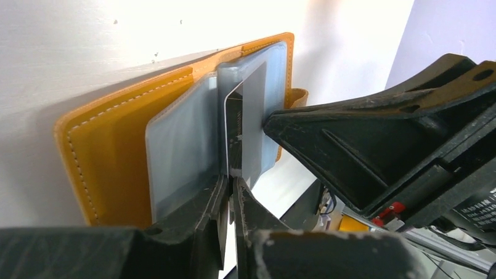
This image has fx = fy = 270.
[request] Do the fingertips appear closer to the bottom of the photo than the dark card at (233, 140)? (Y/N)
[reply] Y.
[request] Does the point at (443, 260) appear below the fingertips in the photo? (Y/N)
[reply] Y.
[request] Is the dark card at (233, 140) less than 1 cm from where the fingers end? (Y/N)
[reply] N.
